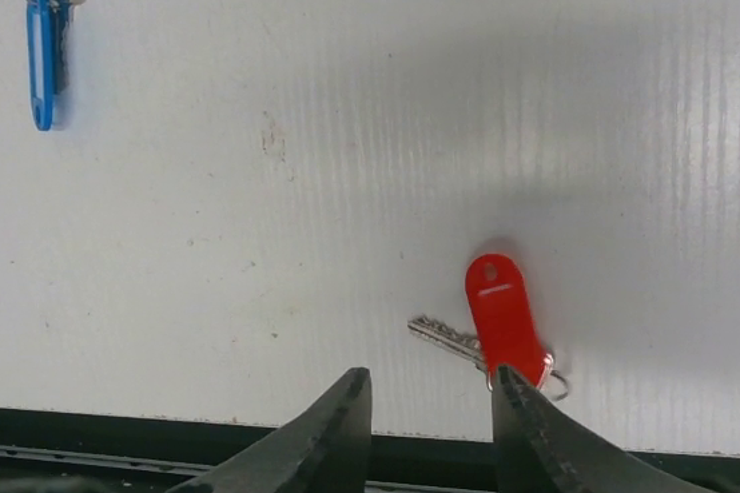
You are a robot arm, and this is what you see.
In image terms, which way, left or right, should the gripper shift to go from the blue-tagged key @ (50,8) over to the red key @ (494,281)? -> right
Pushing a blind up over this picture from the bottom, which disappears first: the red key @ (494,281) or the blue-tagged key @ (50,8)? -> the red key
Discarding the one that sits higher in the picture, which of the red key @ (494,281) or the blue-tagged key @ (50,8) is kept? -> the red key
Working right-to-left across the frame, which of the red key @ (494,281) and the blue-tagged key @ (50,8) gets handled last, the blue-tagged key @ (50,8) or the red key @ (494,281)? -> the blue-tagged key
